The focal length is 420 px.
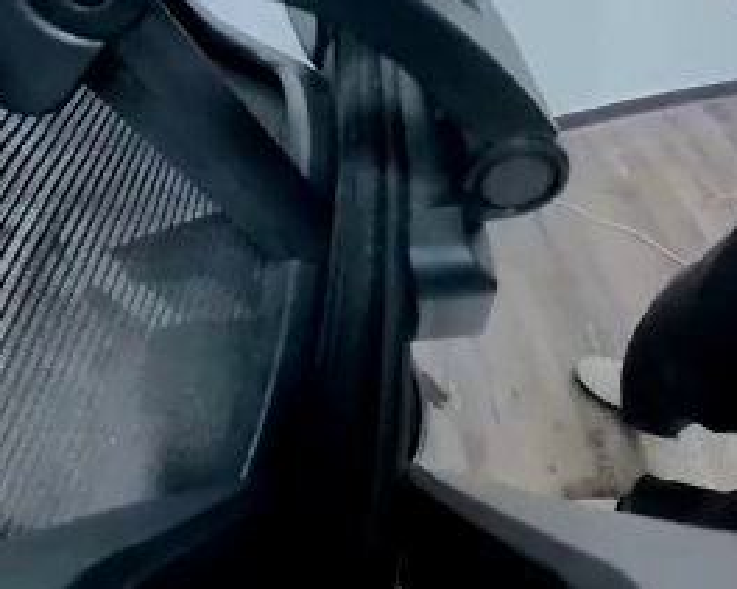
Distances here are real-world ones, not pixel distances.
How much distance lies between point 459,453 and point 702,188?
4.339ft

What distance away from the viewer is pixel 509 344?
3.905ft

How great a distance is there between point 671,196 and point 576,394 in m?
0.860

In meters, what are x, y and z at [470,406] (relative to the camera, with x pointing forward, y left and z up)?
(1.121, -0.279, -0.306)

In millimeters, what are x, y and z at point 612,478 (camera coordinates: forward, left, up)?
(968, -635, -479)

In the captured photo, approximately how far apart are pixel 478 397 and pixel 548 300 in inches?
14.91

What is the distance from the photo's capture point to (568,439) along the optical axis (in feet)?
3.398

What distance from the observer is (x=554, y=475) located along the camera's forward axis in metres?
1.000

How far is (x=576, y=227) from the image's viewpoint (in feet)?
4.403

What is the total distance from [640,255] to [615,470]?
691 mm

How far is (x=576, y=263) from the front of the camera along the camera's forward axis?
127.9 centimetres

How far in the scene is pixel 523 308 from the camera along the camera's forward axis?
1237 millimetres

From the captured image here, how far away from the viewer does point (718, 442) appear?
3.077 feet

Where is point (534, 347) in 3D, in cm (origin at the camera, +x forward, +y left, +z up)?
(117.3, -47.9, -15.4)

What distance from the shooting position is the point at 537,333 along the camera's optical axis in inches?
46.90

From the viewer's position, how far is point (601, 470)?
98.5 centimetres
